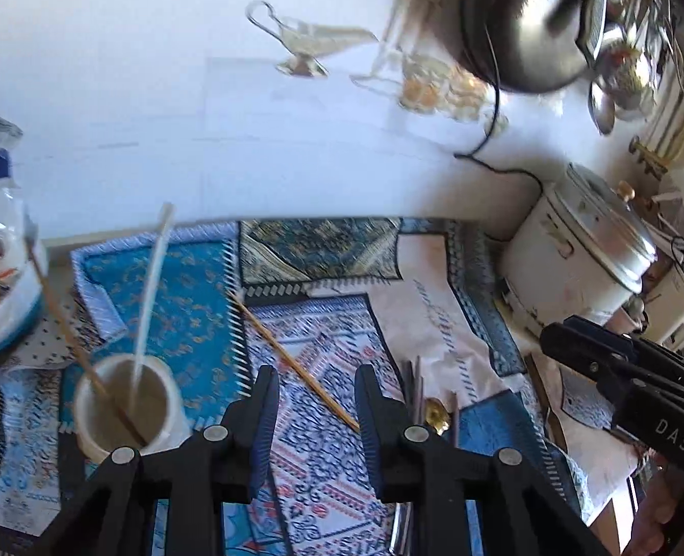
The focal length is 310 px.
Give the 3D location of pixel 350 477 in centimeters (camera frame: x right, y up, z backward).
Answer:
(1.1, -19.9, -26.9)

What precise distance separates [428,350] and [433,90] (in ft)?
1.094

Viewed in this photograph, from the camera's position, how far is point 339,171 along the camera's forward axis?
386 millimetres

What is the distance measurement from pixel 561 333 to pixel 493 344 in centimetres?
34.6

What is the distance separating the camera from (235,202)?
0.375 metres

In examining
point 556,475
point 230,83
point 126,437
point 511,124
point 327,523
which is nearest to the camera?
point 126,437

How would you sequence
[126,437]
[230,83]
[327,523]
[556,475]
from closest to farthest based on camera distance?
1. [126,437]
2. [327,523]
3. [230,83]
4. [556,475]

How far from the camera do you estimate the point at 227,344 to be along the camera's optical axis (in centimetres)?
33.1

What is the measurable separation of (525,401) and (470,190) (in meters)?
0.342

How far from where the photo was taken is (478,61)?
0.884 feet

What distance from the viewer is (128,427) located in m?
0.196

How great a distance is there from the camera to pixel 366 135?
1.163 ft

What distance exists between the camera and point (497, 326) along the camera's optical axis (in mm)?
477

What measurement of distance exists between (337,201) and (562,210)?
1.138ft

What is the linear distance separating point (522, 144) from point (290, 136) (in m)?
0.365

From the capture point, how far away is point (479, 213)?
1.702 ft

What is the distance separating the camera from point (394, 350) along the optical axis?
39.0cm

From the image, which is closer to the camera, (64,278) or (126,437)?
(126,437)

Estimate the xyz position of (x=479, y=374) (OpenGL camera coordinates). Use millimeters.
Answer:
(195, -132, -397)

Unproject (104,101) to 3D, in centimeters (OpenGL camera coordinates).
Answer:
(-23.8, 18.8, -21.4)

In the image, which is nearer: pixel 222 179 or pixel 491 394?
pixel 222 179

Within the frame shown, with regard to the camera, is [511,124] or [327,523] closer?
[327,523]

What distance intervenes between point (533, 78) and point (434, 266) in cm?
33.8
